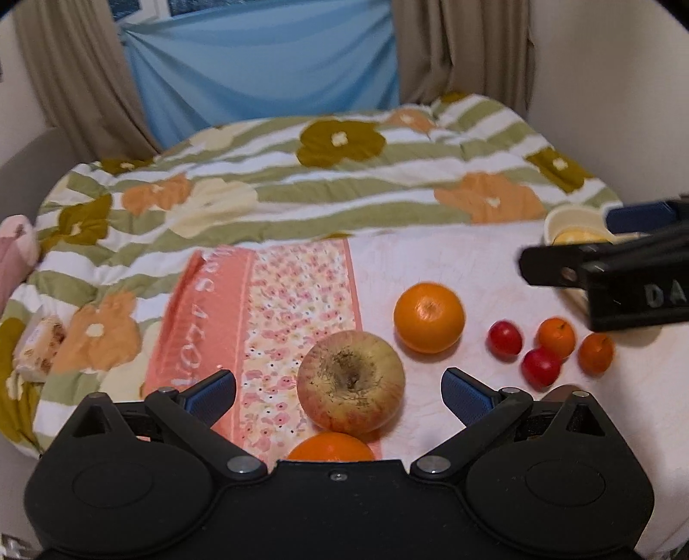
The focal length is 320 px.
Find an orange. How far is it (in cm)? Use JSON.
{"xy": [428, 318], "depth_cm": 24.2}
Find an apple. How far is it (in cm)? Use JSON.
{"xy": [351, 382], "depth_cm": 19.4}
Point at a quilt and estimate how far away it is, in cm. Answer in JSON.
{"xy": [344, 172], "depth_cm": 79.1}
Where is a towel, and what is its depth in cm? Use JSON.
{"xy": [267, 309], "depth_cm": 30.9}
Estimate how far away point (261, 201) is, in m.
0.733
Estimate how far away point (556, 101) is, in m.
0.923
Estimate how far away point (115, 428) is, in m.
0.065
